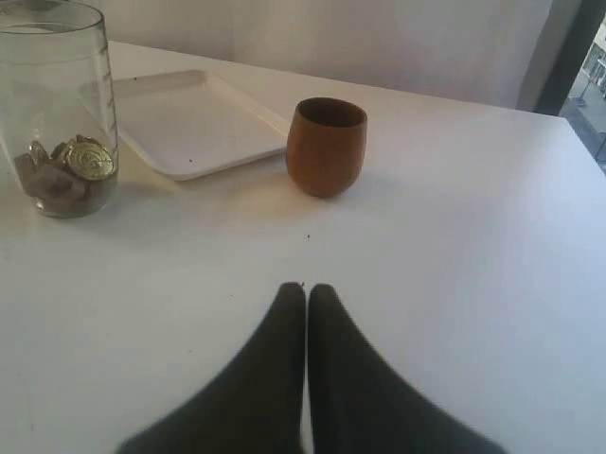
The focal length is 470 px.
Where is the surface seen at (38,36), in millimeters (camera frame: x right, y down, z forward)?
(-163, -105, 290)

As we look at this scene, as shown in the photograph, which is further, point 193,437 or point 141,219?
point 141,219

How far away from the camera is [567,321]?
0.350m

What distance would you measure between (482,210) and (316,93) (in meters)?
0.305

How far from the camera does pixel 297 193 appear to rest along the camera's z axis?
447 millimetres

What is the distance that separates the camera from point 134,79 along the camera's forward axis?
587mm

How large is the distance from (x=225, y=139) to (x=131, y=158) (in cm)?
10.4

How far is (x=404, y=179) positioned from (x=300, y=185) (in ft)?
0.407

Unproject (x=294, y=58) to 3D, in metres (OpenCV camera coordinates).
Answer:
(-0.012, -0.230, 0.721)

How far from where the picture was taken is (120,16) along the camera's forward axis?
0.730 metres

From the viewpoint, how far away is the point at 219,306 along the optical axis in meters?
0.322

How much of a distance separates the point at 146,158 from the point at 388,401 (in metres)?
0.416

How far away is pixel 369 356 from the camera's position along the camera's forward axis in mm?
83

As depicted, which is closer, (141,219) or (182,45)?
(141,219)

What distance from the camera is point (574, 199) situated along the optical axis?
1.642 ft

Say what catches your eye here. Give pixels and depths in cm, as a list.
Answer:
- measuring cup (56, 104): 32.1 cm
- wooden cup (327, 146): 40.1 cm
- tray (185, 117): 54.8 cm

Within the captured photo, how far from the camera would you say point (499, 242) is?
421 millimetres

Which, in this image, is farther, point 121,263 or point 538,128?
point 538,128
